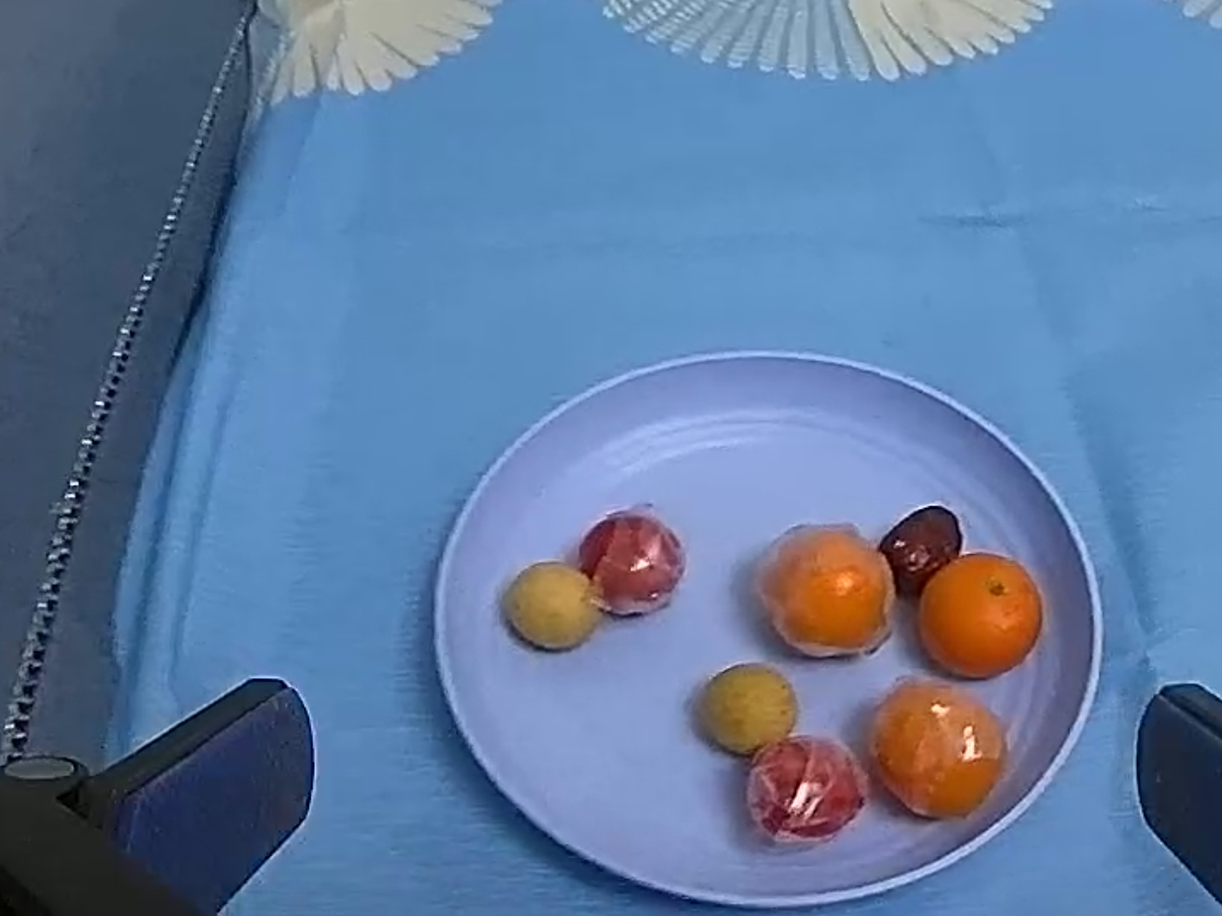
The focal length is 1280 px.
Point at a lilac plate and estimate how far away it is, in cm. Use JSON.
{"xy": [737, 452], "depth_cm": 43.5}
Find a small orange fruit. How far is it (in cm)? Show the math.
Location: (985, 614)
Edge pixels: (921, 644), (1036, 587)
Size in the image = √((1036 - 921)² + (644 - 587)²) = 128 px
True size ≈ 3.9 cm
Depth = focal length · true size / size in the image = 1280 · 3.9 / 128 = 39.0 cm
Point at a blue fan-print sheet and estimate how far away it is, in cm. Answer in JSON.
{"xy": [985, 81], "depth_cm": 60.1}
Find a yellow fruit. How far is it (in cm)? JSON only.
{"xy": [547, 598], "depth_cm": 37.7}
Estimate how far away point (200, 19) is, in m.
0.531
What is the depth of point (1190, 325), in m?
0.489
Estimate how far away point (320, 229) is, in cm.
52.6
